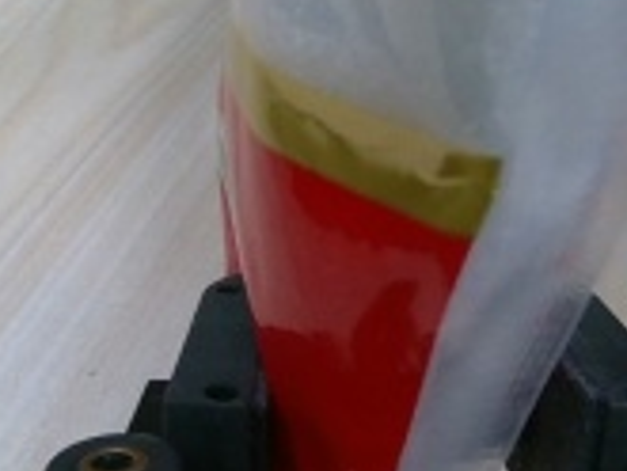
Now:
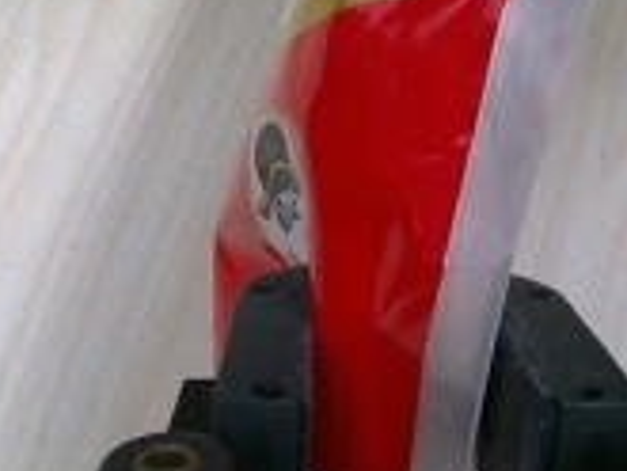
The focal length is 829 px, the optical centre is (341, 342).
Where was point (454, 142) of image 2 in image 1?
moved
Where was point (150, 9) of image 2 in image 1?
[61, 133]
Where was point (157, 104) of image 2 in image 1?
[50, 225]
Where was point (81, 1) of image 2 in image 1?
out of view
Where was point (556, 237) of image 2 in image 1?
hidden
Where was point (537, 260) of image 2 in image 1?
hidden
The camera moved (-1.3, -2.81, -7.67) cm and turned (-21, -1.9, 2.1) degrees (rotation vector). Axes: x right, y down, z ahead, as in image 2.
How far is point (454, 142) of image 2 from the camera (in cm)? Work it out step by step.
Same point in image 1: it moved, so can't triangulate
Depth ≈ 8.6 cm
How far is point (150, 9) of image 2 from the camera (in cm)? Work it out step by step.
Same point in image 1: (61, 133)
Lens distortion: small
Corrected for the turn = (61, 133) rotated by (21, 1.9, -2.1) degrees = (29, -223)
Parallax in y = -223 - 9 = -232 px
Pixels from centre = -223 - 342 = -565 px
Depth = (focal length * move down - pixels from centre * move ahead) / parallax = (829 * (-2.81) - (-565) * (-7.67)) / (-232) = (-2329.49 - 4333.55) / (-232) = -6663.04 / (-232) = 28.7 cm
